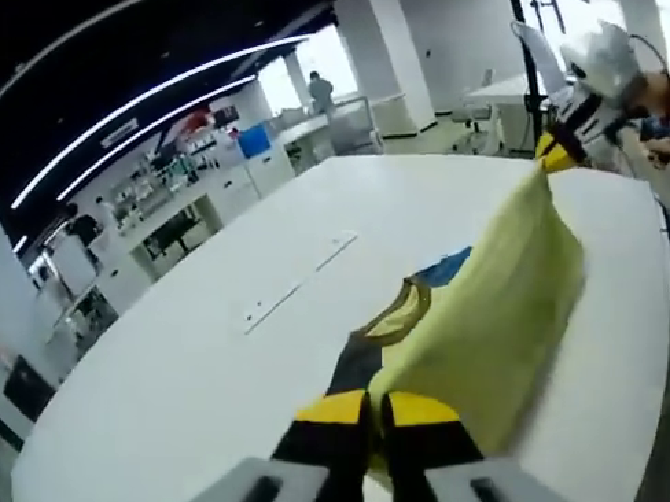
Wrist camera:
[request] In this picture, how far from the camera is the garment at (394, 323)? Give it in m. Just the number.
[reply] 0.37
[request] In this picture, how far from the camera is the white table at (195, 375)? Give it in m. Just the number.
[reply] 0.43
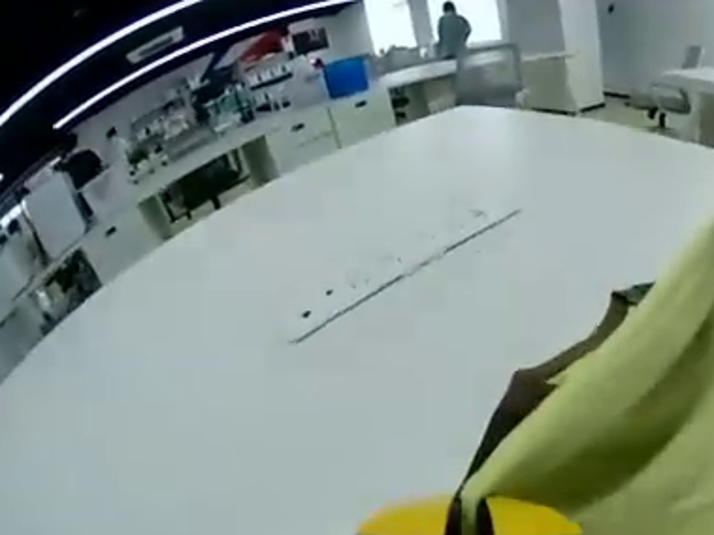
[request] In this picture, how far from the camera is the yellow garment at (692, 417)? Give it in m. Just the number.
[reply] 0.15
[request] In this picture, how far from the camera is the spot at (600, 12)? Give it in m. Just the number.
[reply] 3.45
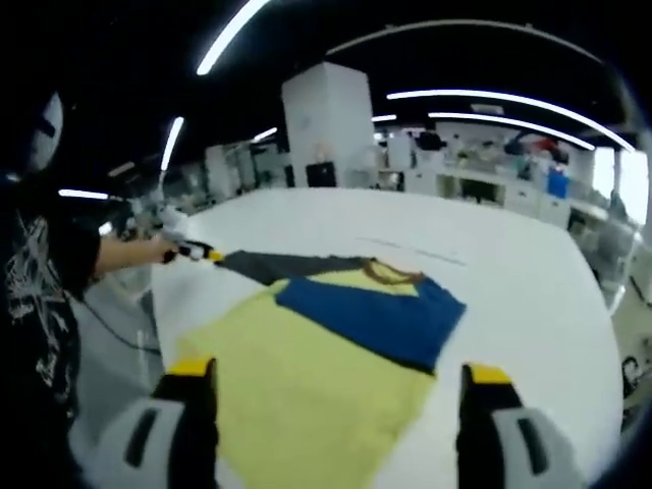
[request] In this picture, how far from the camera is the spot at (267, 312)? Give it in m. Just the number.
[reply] 0.37
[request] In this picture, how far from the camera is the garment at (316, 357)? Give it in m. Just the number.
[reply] 0.27
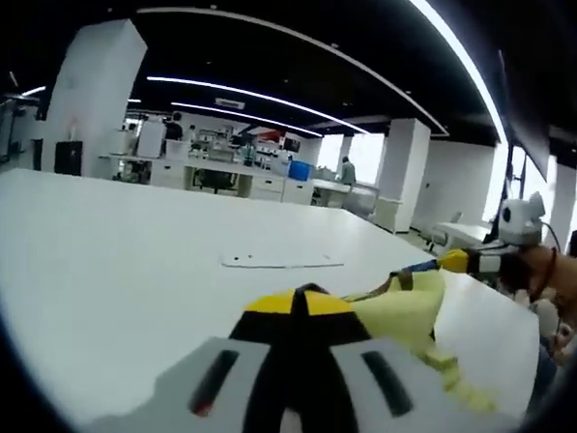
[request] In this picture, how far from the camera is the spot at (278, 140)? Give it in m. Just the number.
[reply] 5.07
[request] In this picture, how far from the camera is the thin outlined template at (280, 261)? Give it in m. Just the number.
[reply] 0.45
